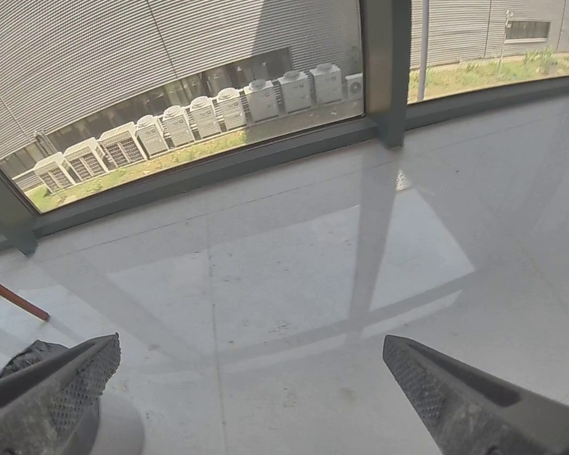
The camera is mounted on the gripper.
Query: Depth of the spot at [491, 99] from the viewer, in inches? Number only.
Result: 36.8
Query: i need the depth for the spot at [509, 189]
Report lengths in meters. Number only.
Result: 0.723
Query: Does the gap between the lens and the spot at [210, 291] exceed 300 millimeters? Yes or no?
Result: Yes.
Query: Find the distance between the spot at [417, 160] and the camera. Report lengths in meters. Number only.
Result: 0.858
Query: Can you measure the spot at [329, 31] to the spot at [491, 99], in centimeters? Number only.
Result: 75.4
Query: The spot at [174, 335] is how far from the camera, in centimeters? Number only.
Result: 60.9
